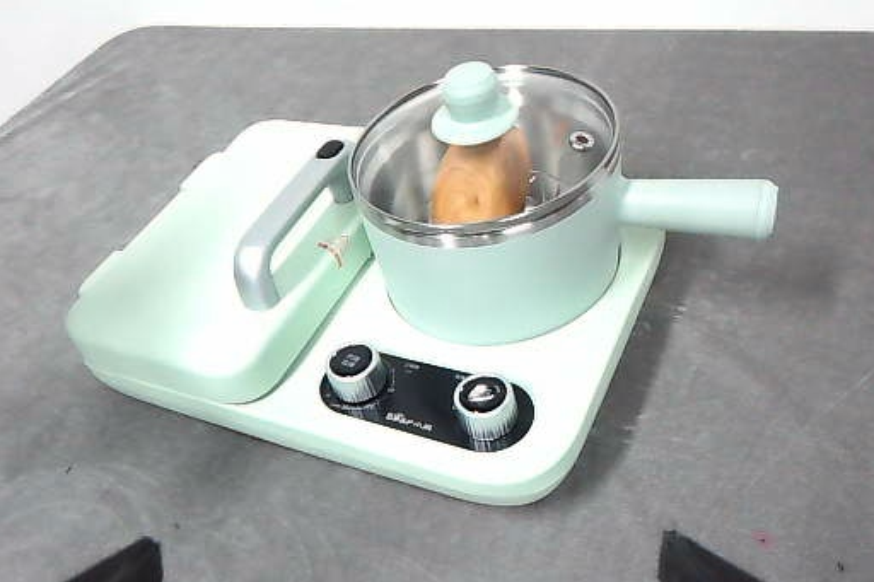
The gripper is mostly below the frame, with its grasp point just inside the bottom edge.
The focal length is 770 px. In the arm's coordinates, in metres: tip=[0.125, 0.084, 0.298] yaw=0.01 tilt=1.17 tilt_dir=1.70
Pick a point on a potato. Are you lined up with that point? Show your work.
Potato: pixel (471, 183)
Spot straight below the gripper: below the image
Error right in the image ≈ -0.001 m
Error up in the image ≈ 0.322 m
Image right, in the arm's axes = (cos(yaw), sin(yaw)) = (cos(0.01), sin(0.01)) = (1.000, 0.010)
Image up, in the arm's axes = (-sin(yaw), cos(yaw)) = (-0.010, 1.000)
Move = error right * image right + error up * image up = -0.001 * (1.000, 0.010) + 0.322 * (-0.010, 1.000) = (-0.004, 0.322) m
Target = tip + move = (0.125, 0.084) + (-0.004, 0.322) = (0.121, 0.406) m
Length of the move = sqrt((-0.004)^2 + 0.322^2) = 0.322 m
Lined up (within 0.02 m)? 0.322 >= 0.02, so no
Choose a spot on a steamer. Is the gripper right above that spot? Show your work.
Steamer: pixel (497, 285)
Spot straight below the gripper: below the image
Error right in the image ≈ 0.004 m
Error up in the image ≈ 0.270 m
Image right, in the arm's axes = (cos(yaw), sin(yaw)) = (cos(0.01), sin(0.01)) = (1.000, 0.010)
Image up, in the arm's axes = (-sin(yaw), cos(yaw)) = (-0.010, 1.000)
Move = error right * image right + error up * image up = 0.004 * (1.000, 0.010) + 0.270 * (-0.010, 1.000) = (0.001, 0.270) m
Target = tip + move = (0.125, 0.084) + (0.001, 0.270) = (0.126, 0.354) m
Length of the move = sqrt(0.001^2 + 0.270^2) = 0.270 m
Lined up (within 0.02 m)? 0.270 >= 0.02, so no
